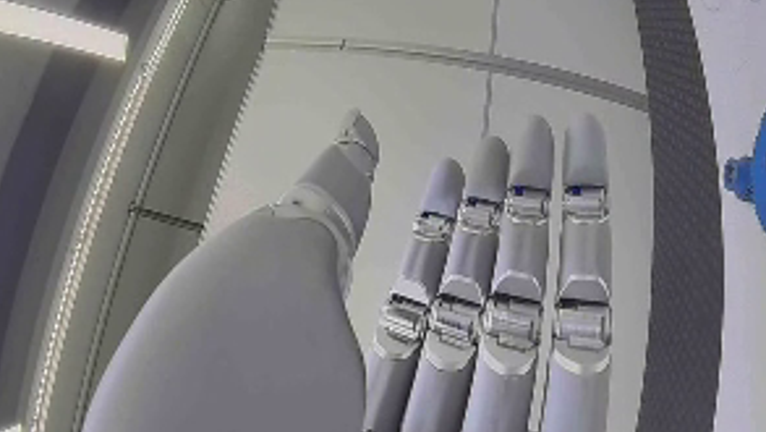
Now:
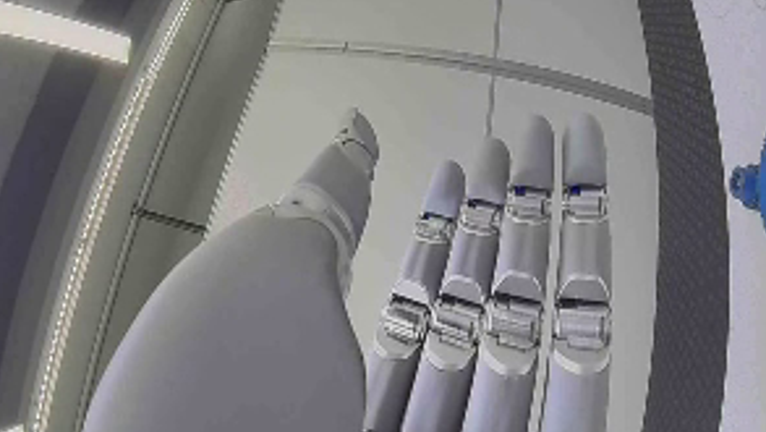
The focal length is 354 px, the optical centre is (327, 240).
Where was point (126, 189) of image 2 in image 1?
[124, 187]
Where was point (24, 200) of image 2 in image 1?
[22, 198]
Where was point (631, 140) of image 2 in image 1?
[629, 138]
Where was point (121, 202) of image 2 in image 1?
[118, 200]
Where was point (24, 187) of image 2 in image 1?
[22, 185]
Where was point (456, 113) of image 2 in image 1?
[453, 110]
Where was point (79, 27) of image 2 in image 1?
[75, 25]
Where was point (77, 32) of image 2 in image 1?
[73, 30]
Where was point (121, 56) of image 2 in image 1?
[118, 53]
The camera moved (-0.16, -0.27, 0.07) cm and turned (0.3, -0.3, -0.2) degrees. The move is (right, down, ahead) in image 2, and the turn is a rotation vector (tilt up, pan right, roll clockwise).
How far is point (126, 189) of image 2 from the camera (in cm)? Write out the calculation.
Match in image 1: (124, 187)
Lens distortion: too large to triangulate
Estimated depth ≈ 163.7 cm
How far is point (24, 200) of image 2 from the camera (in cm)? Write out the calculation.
Match in image 1: (22, 198)
Lens distortion: too large to triangulate
Estimated depth ≈ 129.9 cm
